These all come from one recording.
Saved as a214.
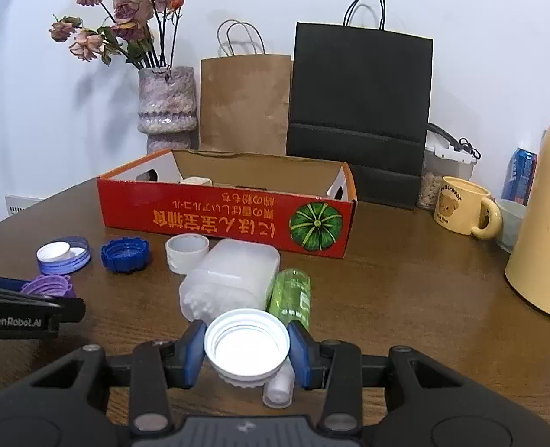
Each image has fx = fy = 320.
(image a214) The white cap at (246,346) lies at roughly 12.7 centimetres from the camera.
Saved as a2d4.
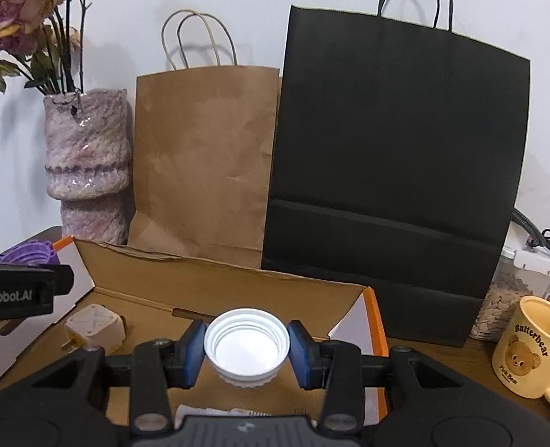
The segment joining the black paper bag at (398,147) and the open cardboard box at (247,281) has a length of 19.8 centimetres.
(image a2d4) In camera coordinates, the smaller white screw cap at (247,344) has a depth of 13.2 centimetres.
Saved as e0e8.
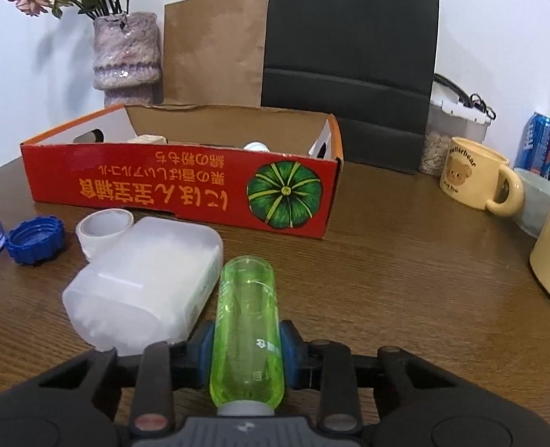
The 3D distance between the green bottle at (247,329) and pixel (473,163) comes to 40.4 centimetres.
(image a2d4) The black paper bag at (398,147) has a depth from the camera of 28.8 centimetres.
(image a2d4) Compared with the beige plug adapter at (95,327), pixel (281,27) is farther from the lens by 13.1 centimetres.
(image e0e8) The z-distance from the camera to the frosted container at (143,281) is 14.7 centimetres.
